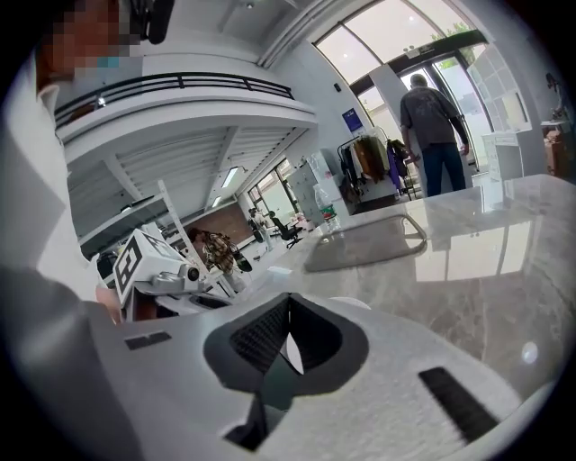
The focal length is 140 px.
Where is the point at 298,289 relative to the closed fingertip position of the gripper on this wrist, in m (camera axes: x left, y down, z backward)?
(-0.032, 0.125, -0.246)

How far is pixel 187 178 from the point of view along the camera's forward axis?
278.0cm

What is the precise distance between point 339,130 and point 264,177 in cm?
309.2

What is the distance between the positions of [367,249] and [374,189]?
9.227 feet

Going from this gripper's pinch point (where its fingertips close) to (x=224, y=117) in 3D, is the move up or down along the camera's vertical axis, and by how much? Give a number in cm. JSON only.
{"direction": "up", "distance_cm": 150.6}

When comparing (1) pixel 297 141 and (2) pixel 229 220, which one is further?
(2) pixel 229 220

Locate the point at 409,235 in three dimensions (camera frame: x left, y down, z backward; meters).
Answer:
(-0.332, 0.028, -0.301)

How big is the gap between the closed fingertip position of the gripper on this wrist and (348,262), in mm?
303

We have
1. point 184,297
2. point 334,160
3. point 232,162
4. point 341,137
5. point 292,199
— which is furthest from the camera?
point 292,199

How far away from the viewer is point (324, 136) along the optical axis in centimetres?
287.0

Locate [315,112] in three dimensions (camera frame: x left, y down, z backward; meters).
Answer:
(-0.637, -2.741, -2.731)

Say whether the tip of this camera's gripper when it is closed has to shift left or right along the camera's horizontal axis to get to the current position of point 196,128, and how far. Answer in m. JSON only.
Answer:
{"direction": "left", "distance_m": 1.194}

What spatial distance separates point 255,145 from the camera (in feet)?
10.36

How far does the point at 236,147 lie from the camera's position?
2781mm

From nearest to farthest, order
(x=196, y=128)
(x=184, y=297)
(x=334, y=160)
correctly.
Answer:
(x=184, y=297), (x=196, y=128), (x=334, y=160)

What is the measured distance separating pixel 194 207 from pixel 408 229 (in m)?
5.77

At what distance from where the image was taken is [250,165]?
4.19 m

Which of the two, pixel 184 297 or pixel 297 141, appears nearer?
pixel 184 297

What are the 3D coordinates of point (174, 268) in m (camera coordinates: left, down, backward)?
(0.147, 0.056, -0.139)

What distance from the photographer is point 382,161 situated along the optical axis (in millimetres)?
2052

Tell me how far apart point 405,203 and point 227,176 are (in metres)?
3.74

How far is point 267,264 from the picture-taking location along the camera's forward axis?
10.918ft

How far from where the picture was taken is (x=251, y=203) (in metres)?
5.15

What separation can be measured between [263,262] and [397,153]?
12.718ft

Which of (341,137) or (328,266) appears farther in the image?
(341,137)

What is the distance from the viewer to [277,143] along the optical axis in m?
3.65

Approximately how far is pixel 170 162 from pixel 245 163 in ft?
7.41
